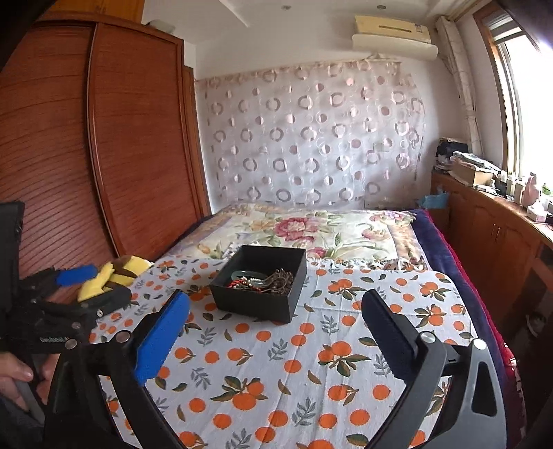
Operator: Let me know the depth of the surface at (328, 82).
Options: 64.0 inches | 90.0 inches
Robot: 64.0 inches
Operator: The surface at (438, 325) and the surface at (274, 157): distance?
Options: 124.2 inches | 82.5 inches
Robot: 82.5 inches
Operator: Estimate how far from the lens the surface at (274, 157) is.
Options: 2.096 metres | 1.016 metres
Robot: 2.096 metres
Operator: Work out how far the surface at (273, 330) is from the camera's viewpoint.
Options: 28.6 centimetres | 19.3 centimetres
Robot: 28.6 centimetres
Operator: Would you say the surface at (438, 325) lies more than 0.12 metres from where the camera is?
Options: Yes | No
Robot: Yes
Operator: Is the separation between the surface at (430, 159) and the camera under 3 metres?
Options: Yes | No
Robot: Yes
